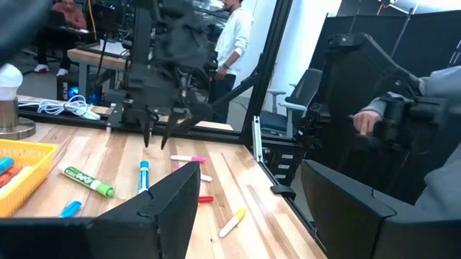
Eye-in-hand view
The light-blue marker at (142,173) — how much sideways and how much up or down to line up?
[A] 19 cm to the left, then 18 cm down
[B] 19 cm to the right, then 18 cm up
[C] 19 cm to the right, then 18 cm down
[D] 19 cm to the left, then 18 cm up
[A] 19 cm to the left, then 18 cm down
Do we move right or left to line up with the green marker at (69,171)?
[A] right
[B] left
[B] left
How far must the end effector move forward until its tips are level with the light-blue marker at (142,173)?
[A] 15 cm
[B] 32 cm
[B] 32 cm
How far must the end effector move forward until its tips are level with the green marker at (69,171)?
[A] 84 cm
[B] 27 cm
[C] 48 cm
[B] 27 cm
